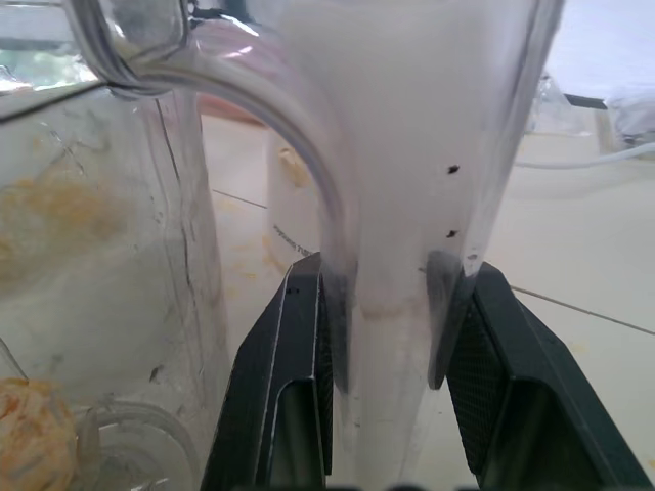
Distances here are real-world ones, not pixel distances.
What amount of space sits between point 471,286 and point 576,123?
452mm

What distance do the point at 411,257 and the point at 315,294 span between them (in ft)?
0.058

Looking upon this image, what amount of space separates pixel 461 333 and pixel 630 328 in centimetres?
19.4

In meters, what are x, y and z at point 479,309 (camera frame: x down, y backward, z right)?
(0.011, -0.067, 0.026)

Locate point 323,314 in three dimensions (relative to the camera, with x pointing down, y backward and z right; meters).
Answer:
(0.012, -0.070, 0.000)

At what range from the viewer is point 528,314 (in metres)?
0.068

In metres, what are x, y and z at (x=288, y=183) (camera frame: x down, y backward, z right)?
(-0.027, -0.182, -0.016)

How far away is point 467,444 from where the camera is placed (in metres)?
0.071

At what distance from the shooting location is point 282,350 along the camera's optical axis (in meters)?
0.062

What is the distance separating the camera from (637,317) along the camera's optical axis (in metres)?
0.215

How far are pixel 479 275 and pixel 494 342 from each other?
14 millimetres

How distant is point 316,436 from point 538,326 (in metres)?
0.040

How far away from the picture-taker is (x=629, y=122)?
1.276ft

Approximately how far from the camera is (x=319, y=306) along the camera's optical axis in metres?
0.070

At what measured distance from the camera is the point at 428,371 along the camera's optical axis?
3.12 inches

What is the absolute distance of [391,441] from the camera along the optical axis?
0.322 feet

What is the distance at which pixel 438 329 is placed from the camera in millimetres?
73
